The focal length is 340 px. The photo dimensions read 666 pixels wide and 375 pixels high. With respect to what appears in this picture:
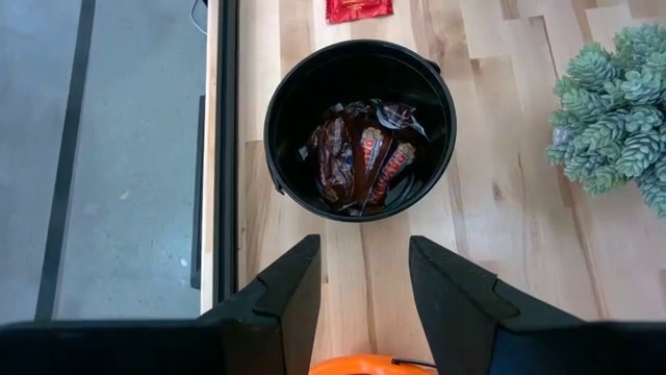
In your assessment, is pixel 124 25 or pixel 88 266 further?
pixel 124 25

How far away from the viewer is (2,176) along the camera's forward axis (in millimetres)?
1419

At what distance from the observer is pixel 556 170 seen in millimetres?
340

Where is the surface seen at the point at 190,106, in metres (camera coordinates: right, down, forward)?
(-0.591, -0.343, 1.369)

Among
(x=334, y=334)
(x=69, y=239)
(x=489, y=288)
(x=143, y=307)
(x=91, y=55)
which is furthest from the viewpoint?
(x=91, y=55)

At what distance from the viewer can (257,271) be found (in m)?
0.356

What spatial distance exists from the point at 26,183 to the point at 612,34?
1907mm

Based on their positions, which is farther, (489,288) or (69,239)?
(69,239)

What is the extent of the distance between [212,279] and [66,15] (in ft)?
6.244

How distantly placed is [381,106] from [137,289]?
1.277 meters

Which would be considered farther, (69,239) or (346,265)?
(69,239)

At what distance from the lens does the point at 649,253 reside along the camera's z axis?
31.3cm

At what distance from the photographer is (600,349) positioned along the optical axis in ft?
0.128

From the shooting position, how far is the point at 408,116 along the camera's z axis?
30.0 cm

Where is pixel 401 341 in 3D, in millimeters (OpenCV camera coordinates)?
(63, 145, 324)

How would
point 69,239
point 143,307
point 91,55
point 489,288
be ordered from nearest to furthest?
point 489,288 < point 143,307 < point 69,239 < point 91,55

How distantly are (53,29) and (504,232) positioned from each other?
207.9cm

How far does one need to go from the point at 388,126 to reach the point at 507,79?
0.525 feet

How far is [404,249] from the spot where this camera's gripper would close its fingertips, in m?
0.243

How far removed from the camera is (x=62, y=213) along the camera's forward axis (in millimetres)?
1346

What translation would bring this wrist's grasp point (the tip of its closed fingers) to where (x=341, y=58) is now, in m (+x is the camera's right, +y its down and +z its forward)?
(-0.005, -0.130, 0.172)

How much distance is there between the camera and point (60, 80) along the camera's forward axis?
148.9cm

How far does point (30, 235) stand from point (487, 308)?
5.912 feet

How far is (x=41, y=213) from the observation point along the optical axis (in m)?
1.359

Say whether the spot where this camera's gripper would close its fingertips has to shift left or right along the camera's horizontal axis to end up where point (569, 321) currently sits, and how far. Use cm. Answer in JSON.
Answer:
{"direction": "right", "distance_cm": 3.1}

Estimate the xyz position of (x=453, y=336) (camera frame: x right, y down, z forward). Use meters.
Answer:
(0.026, 0.033, 0.076)

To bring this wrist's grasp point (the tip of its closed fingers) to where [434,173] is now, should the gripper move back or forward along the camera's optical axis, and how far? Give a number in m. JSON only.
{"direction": "forward", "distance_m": 0.134}
